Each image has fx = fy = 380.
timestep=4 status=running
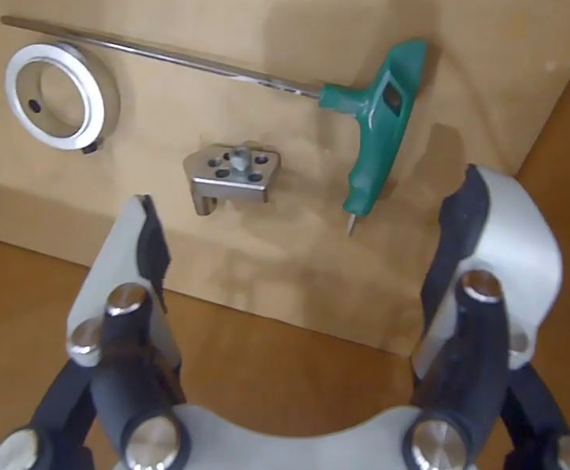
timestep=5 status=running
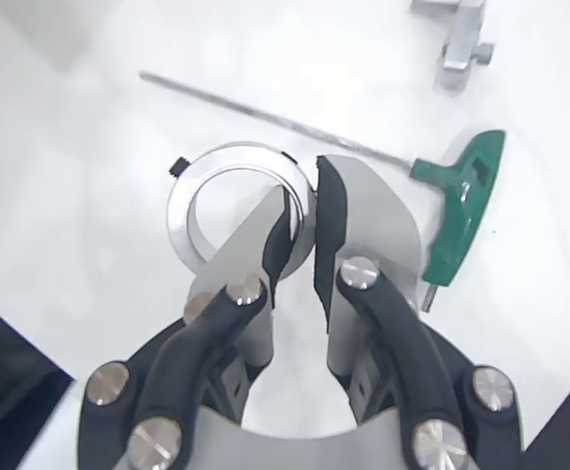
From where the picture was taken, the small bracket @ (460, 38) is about 14.7 cm away.
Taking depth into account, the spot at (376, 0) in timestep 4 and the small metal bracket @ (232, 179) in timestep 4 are 9.5 cm apart.
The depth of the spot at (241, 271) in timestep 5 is 9.5 cm.
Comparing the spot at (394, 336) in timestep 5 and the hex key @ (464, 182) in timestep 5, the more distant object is the hex key @ (464, 182) in timestep 5.
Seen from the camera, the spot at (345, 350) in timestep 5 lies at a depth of 9.4 cm.
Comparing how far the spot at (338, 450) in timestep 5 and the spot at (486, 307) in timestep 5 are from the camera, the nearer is the spot at (338, 450) in timestep 5.
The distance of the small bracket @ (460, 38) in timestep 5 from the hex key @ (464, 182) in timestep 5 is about 6.4 cm.
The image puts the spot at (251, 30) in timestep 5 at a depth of 18.5 cm.
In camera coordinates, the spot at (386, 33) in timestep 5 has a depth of 17.4 cm.
